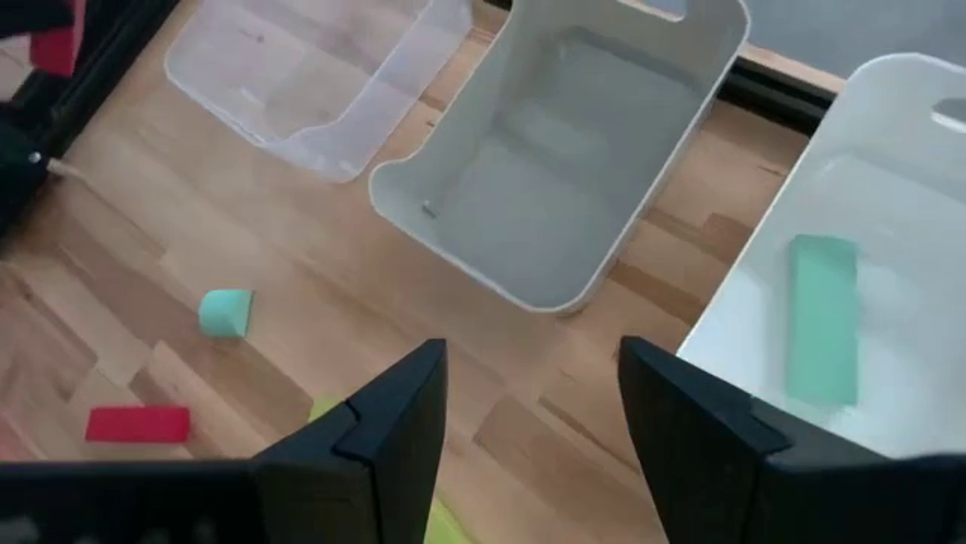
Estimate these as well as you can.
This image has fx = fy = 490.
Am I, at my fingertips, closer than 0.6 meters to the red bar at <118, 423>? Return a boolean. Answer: True
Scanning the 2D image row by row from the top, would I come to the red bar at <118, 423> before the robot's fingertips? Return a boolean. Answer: False
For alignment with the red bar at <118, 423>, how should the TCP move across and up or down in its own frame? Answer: Left 0.288 meters, down 0.175 meters
